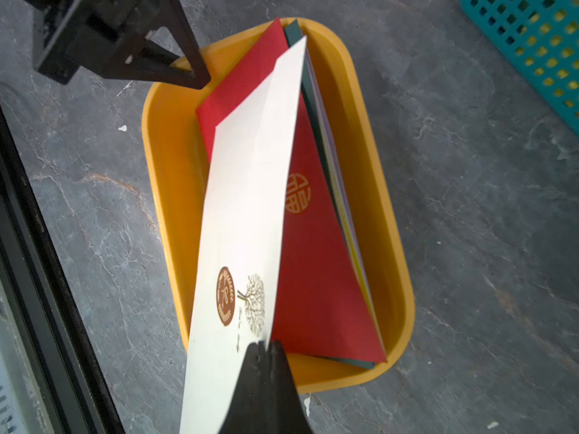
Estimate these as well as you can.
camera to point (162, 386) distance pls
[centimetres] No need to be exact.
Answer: 24 centimetres
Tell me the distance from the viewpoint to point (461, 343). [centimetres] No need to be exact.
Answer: 23 centimetres
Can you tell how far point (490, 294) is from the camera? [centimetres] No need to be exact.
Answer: 23 centimetres
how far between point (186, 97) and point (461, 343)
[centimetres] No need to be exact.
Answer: 31 centimetres
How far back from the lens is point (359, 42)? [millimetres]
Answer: 247 millimetres
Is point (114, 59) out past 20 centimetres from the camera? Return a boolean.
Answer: false
